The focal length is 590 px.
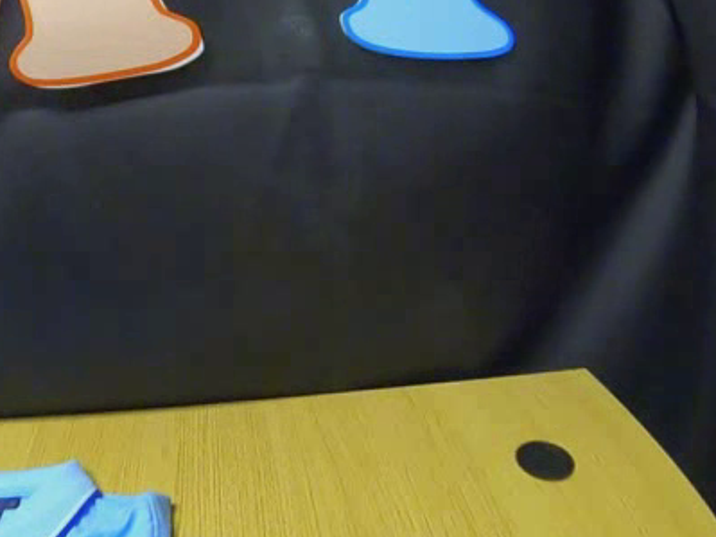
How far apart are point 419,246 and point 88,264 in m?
0.288

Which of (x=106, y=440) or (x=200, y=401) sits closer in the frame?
(x=106, y=440)

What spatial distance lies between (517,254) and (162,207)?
33.8 cm

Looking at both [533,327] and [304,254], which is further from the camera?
[533,327]

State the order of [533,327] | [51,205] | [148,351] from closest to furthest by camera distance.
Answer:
[51,205] → [148,351] → [533,327]

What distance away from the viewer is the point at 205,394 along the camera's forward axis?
1.648ft

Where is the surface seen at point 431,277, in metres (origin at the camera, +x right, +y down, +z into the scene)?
(0.069, 0.007, 0.535)

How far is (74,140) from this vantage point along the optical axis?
0.402 meters

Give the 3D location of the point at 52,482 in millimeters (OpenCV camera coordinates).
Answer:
(-224, 184, 360)

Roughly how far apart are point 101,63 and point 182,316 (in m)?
0.248

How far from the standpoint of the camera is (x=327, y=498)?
39.1 cm

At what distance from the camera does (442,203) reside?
1.700 ft

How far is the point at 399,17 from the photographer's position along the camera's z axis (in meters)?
0.469

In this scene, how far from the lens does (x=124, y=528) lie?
313mm

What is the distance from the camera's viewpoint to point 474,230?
0.537 m

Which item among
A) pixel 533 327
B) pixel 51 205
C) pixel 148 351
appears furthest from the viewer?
pixel 533 327

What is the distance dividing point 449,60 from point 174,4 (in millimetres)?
234

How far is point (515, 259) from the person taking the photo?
1.846ft

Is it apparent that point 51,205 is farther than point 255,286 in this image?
No

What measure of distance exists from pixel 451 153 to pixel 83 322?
14.53 inches

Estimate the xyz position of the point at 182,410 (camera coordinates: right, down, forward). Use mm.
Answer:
(-159, 148, 494)

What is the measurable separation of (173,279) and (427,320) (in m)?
0.240

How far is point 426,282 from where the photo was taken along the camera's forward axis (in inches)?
21.03
